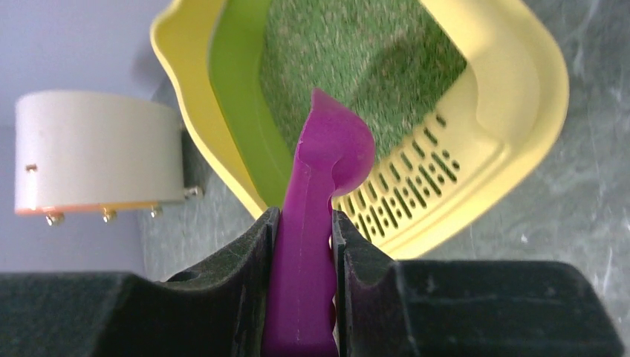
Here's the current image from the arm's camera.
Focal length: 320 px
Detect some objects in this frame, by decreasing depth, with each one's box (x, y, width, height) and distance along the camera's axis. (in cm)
- white cylindrical container: [15, 91, 169, 125]; 45.0 cm
- green artificial grass mat: [260, 0, 206, 159]; 30.3 cm
- yellow litter box: [151, 0, 417, 259]; 17.6 cm

